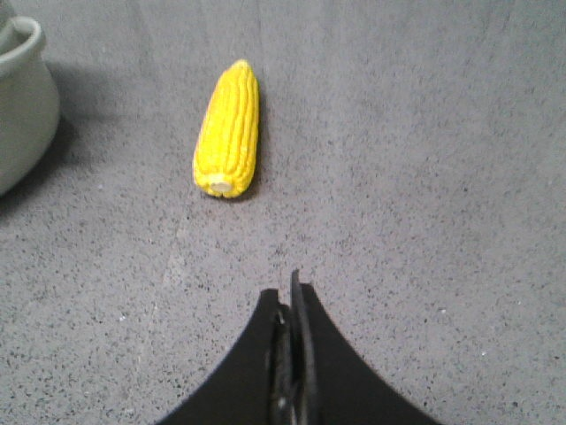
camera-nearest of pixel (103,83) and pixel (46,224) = Pixel (46,224)
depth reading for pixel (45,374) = 28.0 centimeters
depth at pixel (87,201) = 37.5 centimeters
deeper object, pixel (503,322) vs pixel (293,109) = Pixel (293,109)
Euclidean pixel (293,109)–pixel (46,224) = 25.2 centimeters
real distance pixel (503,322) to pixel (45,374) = 30.1 centimeters
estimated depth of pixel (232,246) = 34.1 centimeters
